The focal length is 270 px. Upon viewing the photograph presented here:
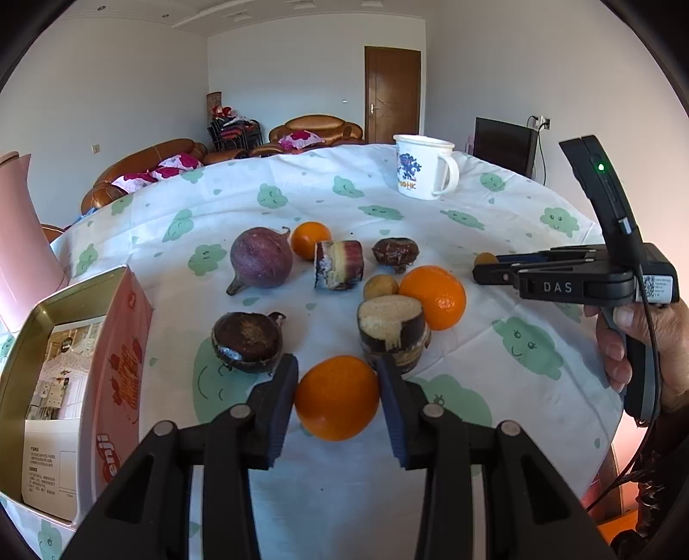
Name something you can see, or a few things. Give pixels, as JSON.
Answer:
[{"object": "tin", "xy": [26, 345]}]

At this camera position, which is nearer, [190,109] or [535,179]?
[535,179]

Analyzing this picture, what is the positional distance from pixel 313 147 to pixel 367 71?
1777 millimetres

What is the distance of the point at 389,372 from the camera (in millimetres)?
101

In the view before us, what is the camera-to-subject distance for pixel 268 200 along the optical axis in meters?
0.369

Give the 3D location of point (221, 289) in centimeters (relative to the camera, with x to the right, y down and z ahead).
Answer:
(-9.9, -0.5, 21.1)

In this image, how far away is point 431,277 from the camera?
15.6cm

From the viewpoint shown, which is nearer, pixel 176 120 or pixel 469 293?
pixel 469 293

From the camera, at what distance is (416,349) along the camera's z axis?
0.135 m

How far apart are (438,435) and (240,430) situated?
5.9 centimetres

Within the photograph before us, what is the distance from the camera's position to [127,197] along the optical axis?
309 mm

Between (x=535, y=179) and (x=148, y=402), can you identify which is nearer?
(x=148, y=402)

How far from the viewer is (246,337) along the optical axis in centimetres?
13.7

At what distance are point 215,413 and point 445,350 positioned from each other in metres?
0.146

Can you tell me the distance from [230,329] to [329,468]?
90mm

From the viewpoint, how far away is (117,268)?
16.4 cm

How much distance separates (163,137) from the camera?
94.70 inches

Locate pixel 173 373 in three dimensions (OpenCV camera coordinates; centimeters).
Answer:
(-10.8, 5.2, 14.4)
